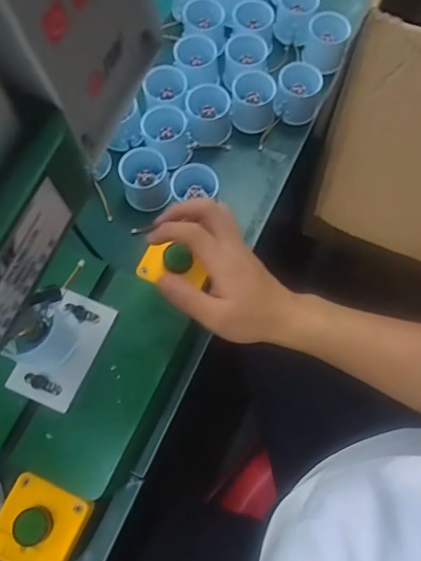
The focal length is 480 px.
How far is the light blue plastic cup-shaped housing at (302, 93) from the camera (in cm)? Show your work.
Edge pixels: (298, 61), (298, 126)
Physical size ~ 7.9 cm
Size in pixels = 126 - 61 = 65 px
Depth = focal length * physical size / size in pixels = 480 * 7.9 / 65 = 58.3 cm
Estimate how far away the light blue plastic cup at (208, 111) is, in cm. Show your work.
Edge pixels: (208, 83), (208, 146)
Physical size ~ 7.5 cm
Size in pixels = 146 - 83 = 63 px
Depth = focal length * physical size / size in pixels = 480 * 7.5 / 63 = 57.1 cm
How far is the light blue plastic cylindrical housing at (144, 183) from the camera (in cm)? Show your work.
Edge pixels: (144, 146), (144, 212)
Physical size ~ 7.4 cm
Size in pixels = 212 - 146 = 66 px
Depth = focal length * physical size / size in pixels = 480 * 7.4 / 66 = 53.8 cm
